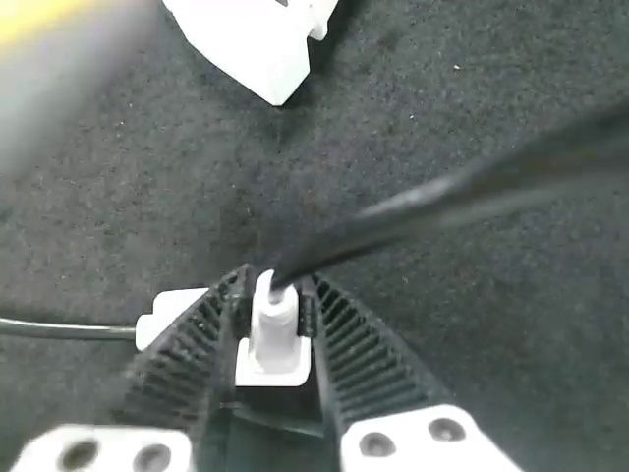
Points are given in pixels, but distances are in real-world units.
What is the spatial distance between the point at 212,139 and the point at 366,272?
69mm

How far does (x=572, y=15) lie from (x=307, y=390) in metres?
0.149

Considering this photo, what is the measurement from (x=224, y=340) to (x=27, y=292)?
96 millimetres

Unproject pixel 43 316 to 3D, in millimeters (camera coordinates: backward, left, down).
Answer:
(-154, 91, 30)

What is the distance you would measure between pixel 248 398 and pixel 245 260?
0.145 ft

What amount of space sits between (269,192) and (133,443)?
0.304ft

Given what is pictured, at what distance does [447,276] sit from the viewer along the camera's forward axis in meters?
0.141

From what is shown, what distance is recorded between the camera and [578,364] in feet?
0.441

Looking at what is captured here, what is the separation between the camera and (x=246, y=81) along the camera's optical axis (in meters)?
0.152

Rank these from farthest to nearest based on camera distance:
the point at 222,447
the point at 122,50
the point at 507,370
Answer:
1. the point at 122,50
2. the point at 507,370
3. the point at 222,447

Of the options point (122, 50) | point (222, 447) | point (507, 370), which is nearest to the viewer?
point (222, 447)

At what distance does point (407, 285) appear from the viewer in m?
0.142

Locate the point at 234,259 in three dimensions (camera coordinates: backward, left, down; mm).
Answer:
(-149, 25, 10)

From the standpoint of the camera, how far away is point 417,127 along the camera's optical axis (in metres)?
0.148

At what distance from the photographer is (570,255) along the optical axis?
0.138 metres

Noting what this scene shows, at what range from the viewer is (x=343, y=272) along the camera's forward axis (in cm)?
14.5

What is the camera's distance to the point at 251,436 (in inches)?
5.59

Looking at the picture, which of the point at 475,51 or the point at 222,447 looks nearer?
the point at 222,447

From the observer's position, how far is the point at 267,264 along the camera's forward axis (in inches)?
5.82

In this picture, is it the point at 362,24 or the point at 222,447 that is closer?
the point at 222,447

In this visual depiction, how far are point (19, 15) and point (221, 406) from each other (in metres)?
0.169

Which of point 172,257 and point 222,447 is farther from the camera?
point 172,257

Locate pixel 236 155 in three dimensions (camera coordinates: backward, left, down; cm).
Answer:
(-15.3, 2.5, -2.5)
